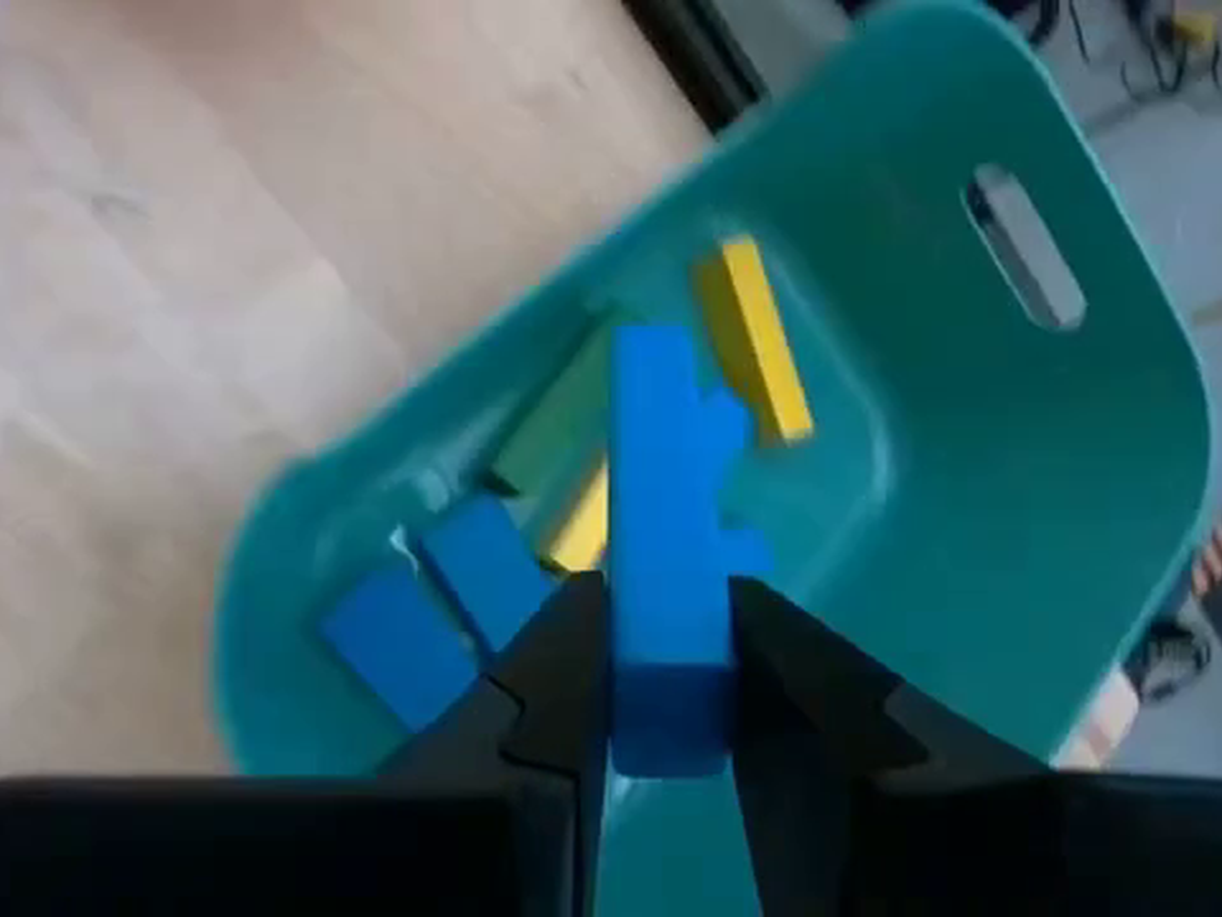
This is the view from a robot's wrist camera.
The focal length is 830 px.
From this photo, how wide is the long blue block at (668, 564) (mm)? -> 13 mm or so.
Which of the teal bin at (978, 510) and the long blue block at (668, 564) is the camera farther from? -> The teal bin.
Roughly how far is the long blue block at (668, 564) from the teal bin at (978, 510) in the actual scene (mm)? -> Around 259 mm.
